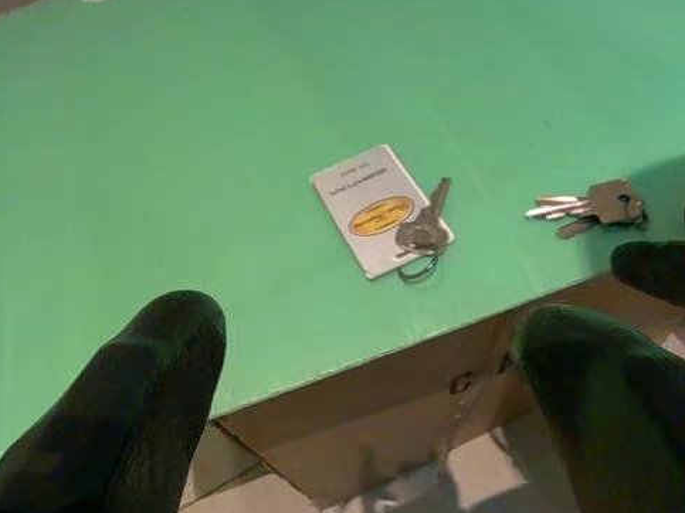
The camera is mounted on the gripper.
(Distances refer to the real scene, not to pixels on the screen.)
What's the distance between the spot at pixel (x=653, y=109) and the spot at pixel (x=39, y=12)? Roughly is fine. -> 0.51 meters
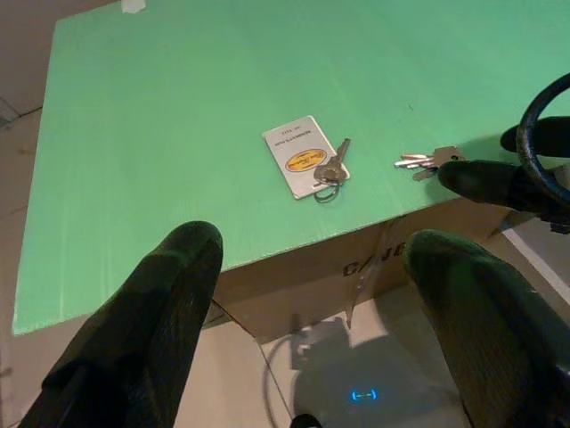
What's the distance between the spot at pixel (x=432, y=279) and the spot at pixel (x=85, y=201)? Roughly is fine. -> 0.33 meters
